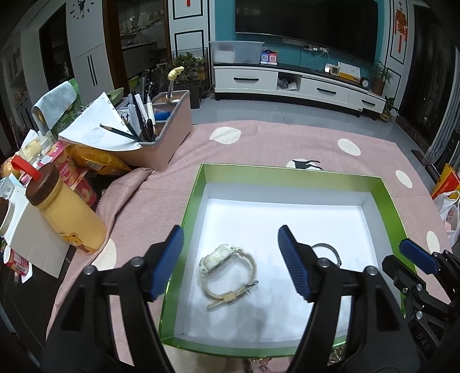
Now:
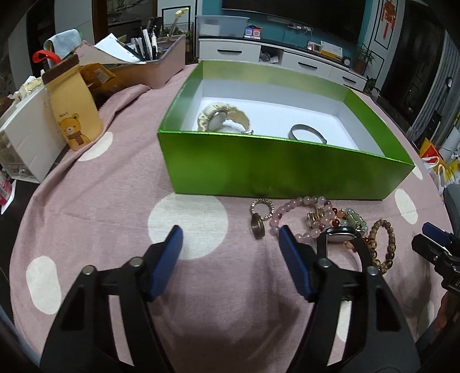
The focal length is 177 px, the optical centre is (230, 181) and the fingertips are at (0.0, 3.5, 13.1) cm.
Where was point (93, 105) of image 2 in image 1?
[90, 211]
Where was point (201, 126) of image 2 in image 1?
[202, 280]
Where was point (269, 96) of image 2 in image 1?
[285, 197]
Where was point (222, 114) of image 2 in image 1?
[224, 263]
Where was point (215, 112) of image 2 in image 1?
[216, 265]
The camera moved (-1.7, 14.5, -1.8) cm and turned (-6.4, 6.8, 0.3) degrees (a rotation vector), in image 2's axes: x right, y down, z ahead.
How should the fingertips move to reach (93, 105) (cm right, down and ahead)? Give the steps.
Match in image 1: (90, 211)
Lens distortion: too large to triangulate
Depth ≈ 19.0 cm
Right of the camera ≈ -20.8 cm
Down from the camera ≈ -11.7 cm
Offset = (right, down, depth) − fingertips = (-20.8, -11.7, 19.0) − (0.0, 3.5, 13.1) = (-20.8, -15.2, 5.9) cm
Would closing now pinch that exact spot? no
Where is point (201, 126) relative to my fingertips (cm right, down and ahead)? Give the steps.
Match in image 1: (202, 280)
Lens distortion: too large to triangulate
Depth ≈ 18.5 cm
Right of the camera ≈ -3.1 cm
Down from the camera ≈ -6.0 cm
Offset = (right, down, depth) − fingertips = (-3.1, -6.0, 18.5) − (0.0, 3.5, 13.1) = (-3.1, -9.5, 5.4) cm
Would closing now pinch that exact spot? no
